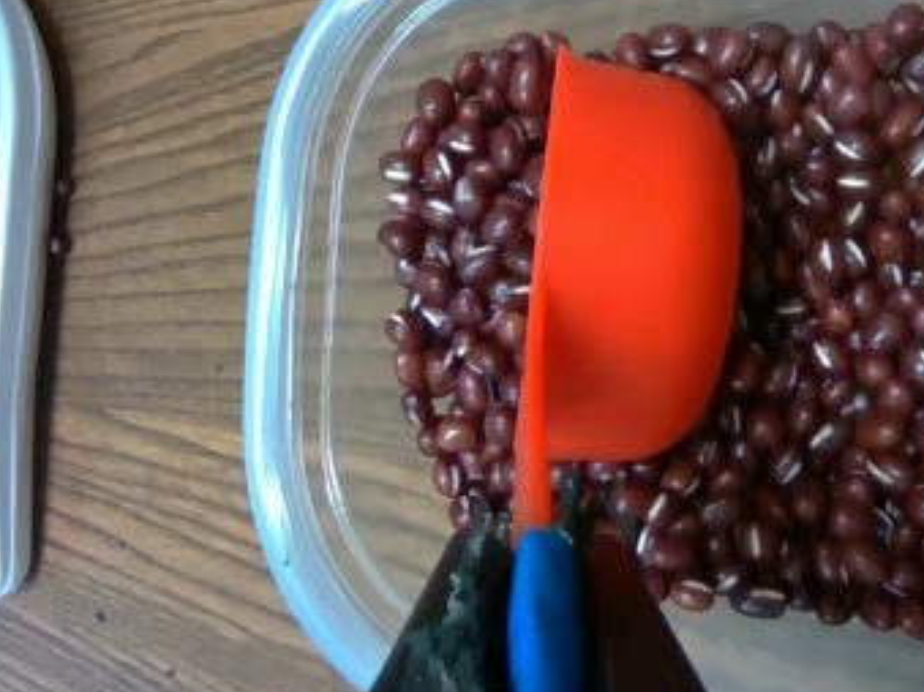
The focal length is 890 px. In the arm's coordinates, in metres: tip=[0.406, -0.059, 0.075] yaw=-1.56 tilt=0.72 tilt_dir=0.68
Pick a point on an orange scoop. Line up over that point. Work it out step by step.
Orange scoop: at (641, 186)
Where the gripper would land: (714, 509)
Offset right in the image ≈ 0.000 m
Offset up in the image ≈ 0.045 m
Image right, in the arm's axes = (cos(yaw), sin(yaw)) = (cos(-1.56), sin(-1.56)) = (0.011, -1.000)
Image up, in the arm's axes = (-sin(yaw), cos(yaw)) = (1.000, 0.011)
Move = offset right × image right + offset up × image up = 0.000 × (0.011, -1.000) + 0.045 × (1.000, 0.011) = (0.045, 0.000) m
Target = tip + move = (0.406, -0.059) + (0.045, 0.000) = (0.451, -0.059) m
Distance to move = √(0.045² + 0.000²) = 0.045 m
Lined up to begin with (within 0.02 m)? 0.045 ≥ 0.02, so no
